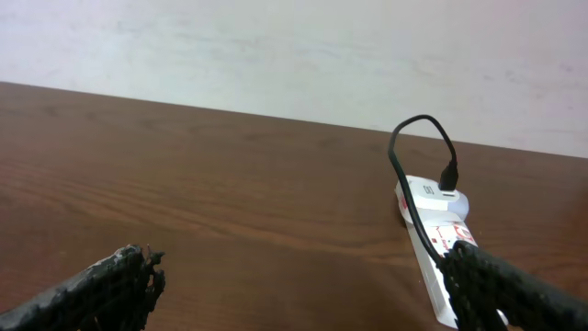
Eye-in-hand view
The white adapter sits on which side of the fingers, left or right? right
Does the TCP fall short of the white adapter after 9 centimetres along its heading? yes
